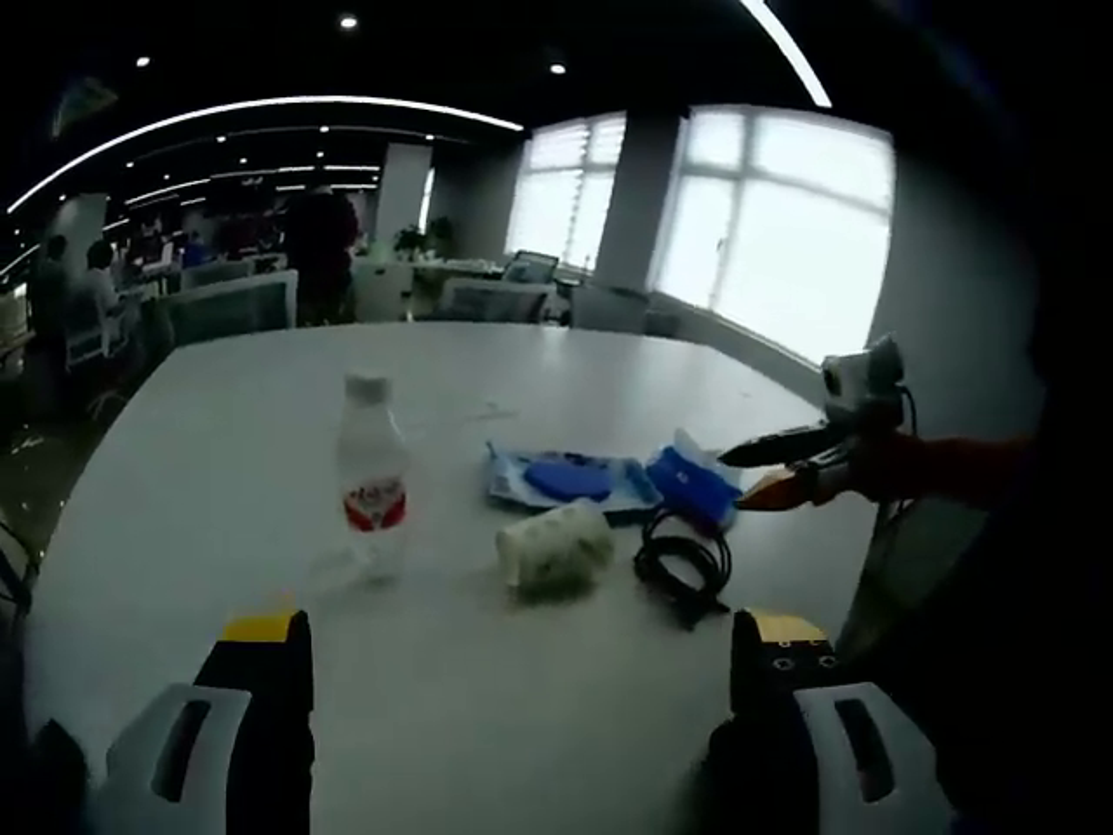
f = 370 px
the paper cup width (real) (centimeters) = 10.3
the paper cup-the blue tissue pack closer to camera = paper cup
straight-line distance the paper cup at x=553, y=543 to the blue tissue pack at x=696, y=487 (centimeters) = 25.8
